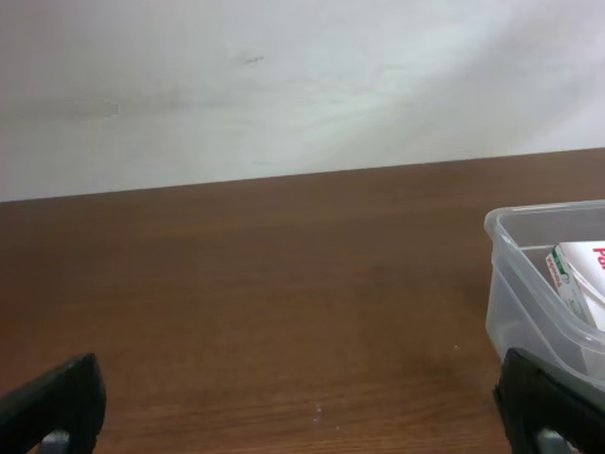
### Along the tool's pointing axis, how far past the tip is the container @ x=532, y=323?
4.5 inches.

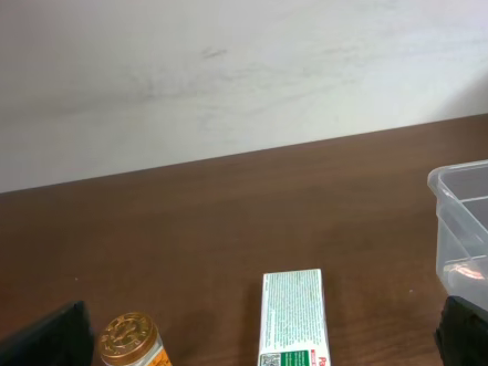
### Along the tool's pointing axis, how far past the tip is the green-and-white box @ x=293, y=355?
3.9 inches.

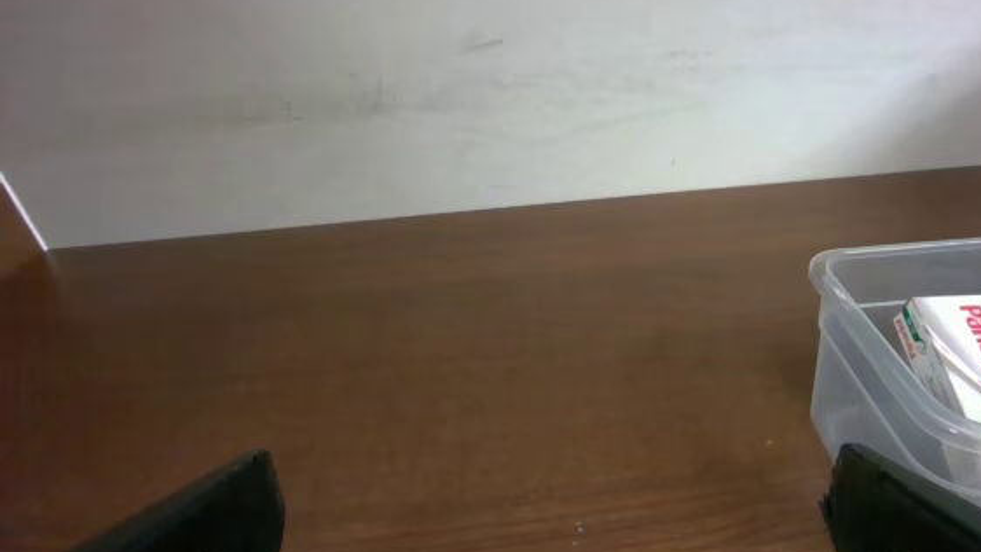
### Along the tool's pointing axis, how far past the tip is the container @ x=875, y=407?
4.5 inches.

